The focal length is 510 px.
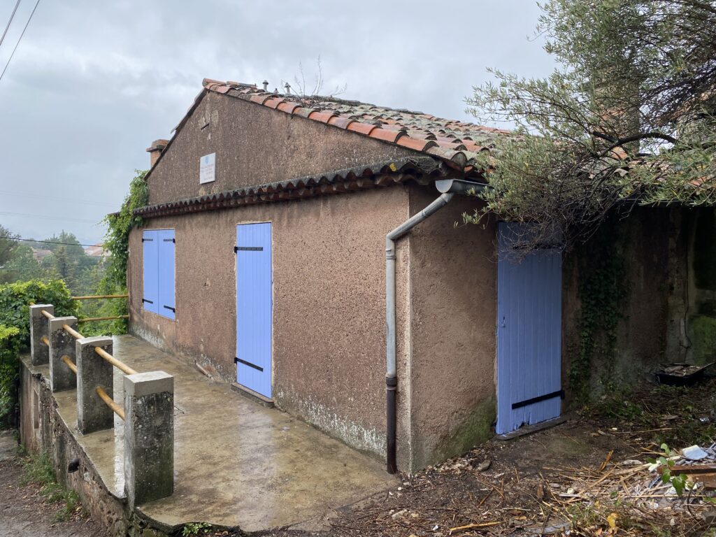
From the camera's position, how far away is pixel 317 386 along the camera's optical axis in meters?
5.67

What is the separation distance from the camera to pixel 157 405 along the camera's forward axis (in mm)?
4102

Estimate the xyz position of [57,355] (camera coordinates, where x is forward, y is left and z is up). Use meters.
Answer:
(6.89, 4.02, -1.17)

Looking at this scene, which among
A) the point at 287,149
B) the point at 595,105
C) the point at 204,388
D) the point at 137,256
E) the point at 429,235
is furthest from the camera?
the point at 137,256

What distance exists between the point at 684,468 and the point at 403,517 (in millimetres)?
2130

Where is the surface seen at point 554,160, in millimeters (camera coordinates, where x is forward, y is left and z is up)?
(3924, -1497, 824)

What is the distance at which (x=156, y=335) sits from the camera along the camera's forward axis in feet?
33.2

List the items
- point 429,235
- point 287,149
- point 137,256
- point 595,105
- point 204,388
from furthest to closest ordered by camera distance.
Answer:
1. point 137,256
2. point 204,388
3. point 287,149
4. point 429,235
5. point 595,105

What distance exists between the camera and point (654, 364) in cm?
698

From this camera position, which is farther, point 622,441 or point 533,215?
point 622,441

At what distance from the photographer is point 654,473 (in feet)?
13.4

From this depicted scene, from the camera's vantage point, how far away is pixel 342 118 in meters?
5.42

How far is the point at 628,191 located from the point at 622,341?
3.73 meters

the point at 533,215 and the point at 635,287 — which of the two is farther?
the point at 635,287

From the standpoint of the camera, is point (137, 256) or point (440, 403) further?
point (137, 256)

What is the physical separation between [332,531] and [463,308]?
225cm

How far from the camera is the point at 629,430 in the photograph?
17.9ft

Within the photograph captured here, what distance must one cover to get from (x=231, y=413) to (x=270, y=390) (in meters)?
0.55

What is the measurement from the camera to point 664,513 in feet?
11.3

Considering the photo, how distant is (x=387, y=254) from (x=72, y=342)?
15.9ft

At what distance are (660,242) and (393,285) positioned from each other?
15.1ft

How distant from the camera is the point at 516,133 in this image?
4.11 m

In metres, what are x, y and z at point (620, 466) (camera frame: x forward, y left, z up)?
(4.54, -2.32, -1.75)
